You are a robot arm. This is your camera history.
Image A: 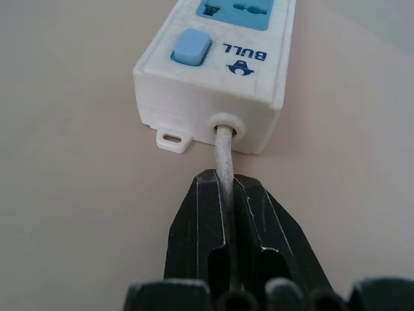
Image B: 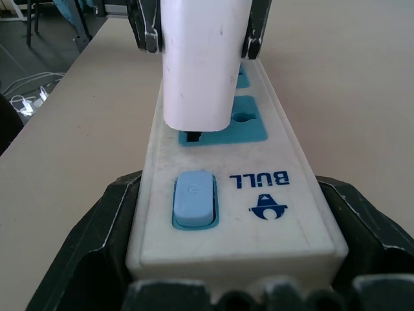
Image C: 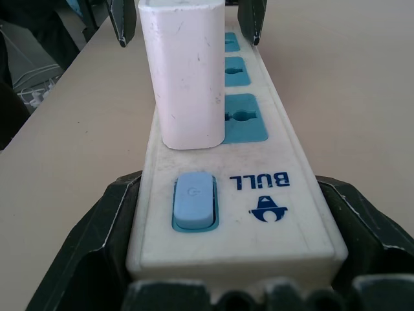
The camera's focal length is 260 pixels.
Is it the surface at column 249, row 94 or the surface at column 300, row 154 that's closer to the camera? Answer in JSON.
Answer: {"value": "surface at column 300, row 154"}
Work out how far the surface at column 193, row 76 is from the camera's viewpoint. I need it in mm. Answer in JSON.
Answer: {"value_mm": 75}
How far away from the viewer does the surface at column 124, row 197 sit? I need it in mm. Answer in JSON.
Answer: {"value_mm": 74}
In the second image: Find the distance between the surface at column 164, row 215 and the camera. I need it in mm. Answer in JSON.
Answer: {"value_mm": 71}
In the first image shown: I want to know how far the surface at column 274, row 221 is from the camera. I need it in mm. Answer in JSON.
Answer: {"value_mm": 66}
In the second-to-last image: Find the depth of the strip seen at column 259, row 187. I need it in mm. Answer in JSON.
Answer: {"value_mm": 76}
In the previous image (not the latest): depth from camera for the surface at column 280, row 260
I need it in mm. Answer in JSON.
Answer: {"value_mm": 63}
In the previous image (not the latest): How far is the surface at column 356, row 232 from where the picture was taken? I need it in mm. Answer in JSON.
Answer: {"value_mm": 63}
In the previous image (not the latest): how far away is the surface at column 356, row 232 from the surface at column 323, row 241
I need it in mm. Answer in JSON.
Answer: {"value_mm": 9}
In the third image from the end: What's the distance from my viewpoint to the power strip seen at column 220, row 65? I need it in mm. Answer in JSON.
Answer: {"value_mm": 103}
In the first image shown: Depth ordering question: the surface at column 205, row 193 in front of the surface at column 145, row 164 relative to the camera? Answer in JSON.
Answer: {"value": true}
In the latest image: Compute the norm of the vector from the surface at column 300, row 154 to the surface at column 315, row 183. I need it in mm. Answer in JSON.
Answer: {"value_mm": 13}
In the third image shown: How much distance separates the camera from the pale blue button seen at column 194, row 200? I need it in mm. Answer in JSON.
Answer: {"value_mm": 69}
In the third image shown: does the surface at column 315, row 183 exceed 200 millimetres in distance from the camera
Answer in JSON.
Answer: {"value": false}
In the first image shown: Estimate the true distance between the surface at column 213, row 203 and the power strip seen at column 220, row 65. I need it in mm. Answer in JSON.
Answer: {"value_mm": 60}
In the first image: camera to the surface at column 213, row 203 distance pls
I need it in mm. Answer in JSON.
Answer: {"value_mm": 70}
